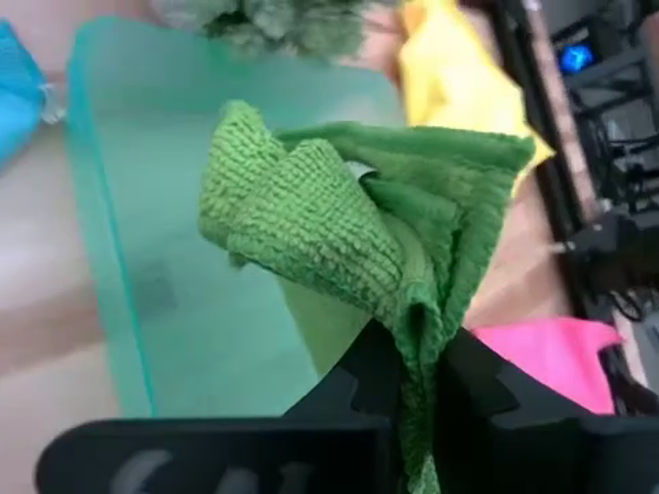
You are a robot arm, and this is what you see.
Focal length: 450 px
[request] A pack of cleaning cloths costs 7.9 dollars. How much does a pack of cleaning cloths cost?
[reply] A pack of cleaning cloths costs 7.9 dollars.
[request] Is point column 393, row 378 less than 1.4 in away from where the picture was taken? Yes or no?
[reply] no
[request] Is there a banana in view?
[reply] No, there isn't one.
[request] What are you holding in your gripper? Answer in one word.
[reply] Cloth
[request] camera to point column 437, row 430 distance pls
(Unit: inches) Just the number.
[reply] 3.2
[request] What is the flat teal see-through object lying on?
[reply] The flat teal object is lying on a light-coloured table.
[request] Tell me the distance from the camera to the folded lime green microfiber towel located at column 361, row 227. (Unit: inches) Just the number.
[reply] 3.7
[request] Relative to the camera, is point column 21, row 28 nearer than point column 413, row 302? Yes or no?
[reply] no
